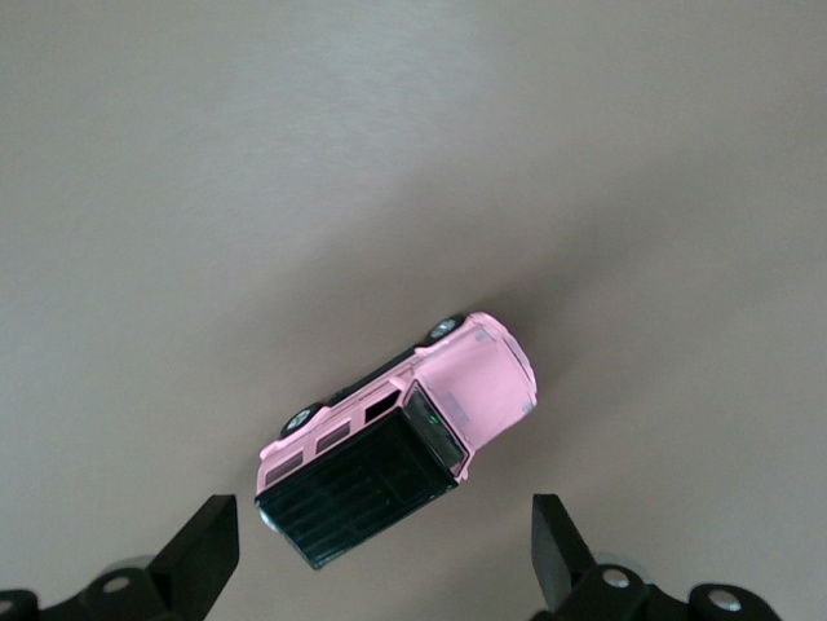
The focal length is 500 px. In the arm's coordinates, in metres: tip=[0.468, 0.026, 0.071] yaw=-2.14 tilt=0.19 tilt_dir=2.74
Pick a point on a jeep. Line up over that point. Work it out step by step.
Jeep: pixel (396, 437)
Where the gripper would land: (388, 454)
Offset right in the image ~ 0.003 m
Offset up in the image ~ 0.007 m
Image right, in the arm's axes = (cos(yaw), sin(yaw)) = (cos(-2.14), sin(-2.14)) = (-0.539, -0.842)
Image up, in the arm's axes = (-sin(yaw), cos(yaw)) = (0.842, -0.539)
Move = offset right * image right + offset up * image up = 0.003 * (-0.539, -0.842) + 0.007 * (0.842, -0.539) = (0.004, -0.006) m
New position = tip + move = (0.468, 0.026) + (0.004, -0.006) = (0.472, 0.020) m
Distance to move = sqrt(0.004**2 + (-0.006)**2) = 0.007 m
Lined up before the move (within 0.02 m)? 0.007 < 0.02, so yes
